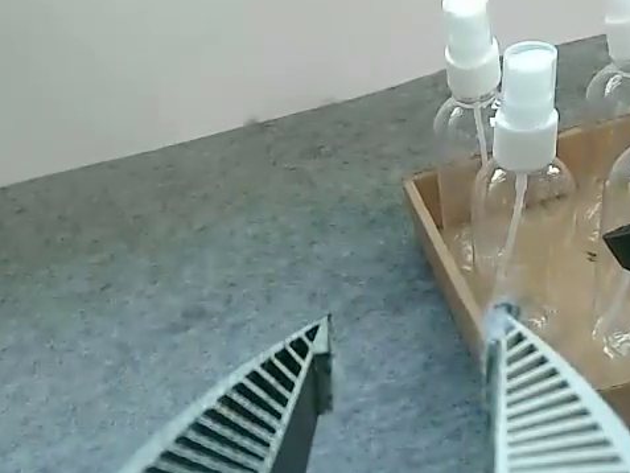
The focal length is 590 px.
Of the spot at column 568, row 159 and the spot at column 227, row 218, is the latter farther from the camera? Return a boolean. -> true
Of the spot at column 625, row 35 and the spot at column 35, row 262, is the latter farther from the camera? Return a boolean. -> true
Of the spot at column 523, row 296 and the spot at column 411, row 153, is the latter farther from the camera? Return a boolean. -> true
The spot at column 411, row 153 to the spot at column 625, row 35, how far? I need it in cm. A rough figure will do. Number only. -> 19
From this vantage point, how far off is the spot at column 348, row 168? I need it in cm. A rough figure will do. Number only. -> 42
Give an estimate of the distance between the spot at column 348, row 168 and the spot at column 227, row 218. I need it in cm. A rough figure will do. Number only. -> 9
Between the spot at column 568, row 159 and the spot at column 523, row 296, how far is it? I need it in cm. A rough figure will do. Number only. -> 10
